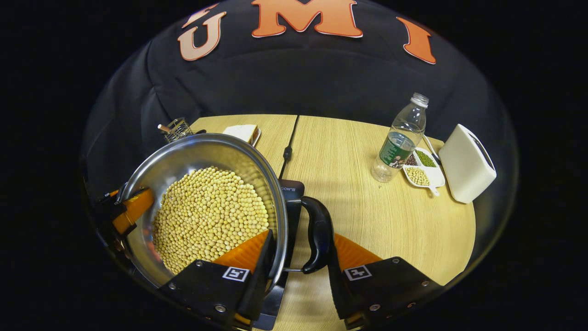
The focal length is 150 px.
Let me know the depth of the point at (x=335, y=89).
It's roughly 17.4 inches from the lens.
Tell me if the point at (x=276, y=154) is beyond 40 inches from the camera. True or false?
false
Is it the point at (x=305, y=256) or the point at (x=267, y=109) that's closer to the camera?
Going with the point at (x=305, y=256).
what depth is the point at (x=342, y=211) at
11.0 inches.
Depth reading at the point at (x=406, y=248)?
It's 8.1 inches away.
